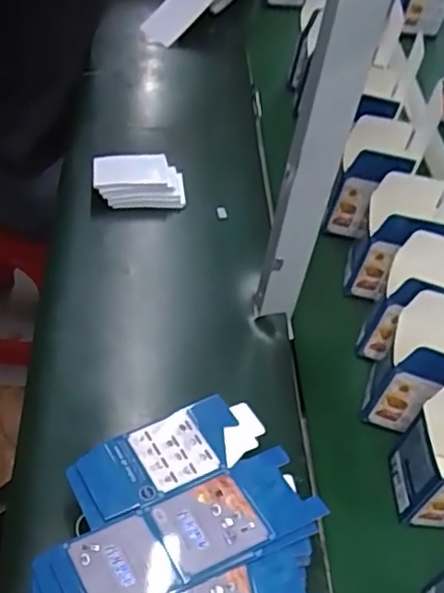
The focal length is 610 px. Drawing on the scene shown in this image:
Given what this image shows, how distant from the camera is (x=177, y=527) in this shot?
0.499 m

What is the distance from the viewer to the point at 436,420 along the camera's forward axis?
62.4 centimetres

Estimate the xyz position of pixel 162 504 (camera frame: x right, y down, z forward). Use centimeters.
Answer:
(-5.2, 18.5, 51.4)

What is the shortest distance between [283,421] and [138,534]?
0.232m

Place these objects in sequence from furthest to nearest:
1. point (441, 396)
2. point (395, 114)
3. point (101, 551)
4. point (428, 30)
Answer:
point (428, 30), point (395, 114), point (441, 396), point (101, 551)

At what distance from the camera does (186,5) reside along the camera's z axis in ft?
3.879

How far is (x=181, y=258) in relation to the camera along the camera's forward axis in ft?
2.751

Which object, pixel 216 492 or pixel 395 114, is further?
pixel 395 114

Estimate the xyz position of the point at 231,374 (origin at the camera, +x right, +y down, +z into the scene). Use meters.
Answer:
(0.009, 0.097, 0.733)

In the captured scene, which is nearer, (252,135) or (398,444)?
(398,444)

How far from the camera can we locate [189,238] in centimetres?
86.6

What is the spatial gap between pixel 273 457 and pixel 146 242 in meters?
0.400

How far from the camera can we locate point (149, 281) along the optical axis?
2.642ft

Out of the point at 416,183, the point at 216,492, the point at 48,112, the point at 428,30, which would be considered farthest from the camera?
the point at 428,30

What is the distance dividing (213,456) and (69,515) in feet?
0.500

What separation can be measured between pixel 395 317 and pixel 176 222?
1.101 ft

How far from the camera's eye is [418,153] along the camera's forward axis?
32.28 inches

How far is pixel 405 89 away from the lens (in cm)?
90.3

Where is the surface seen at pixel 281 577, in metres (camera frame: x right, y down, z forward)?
(0.051, 0.233, 0.481)

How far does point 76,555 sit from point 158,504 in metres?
0.086

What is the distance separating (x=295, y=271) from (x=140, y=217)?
0.893ft

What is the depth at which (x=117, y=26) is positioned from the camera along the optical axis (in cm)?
117.0

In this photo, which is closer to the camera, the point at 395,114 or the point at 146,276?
the point at 146,276
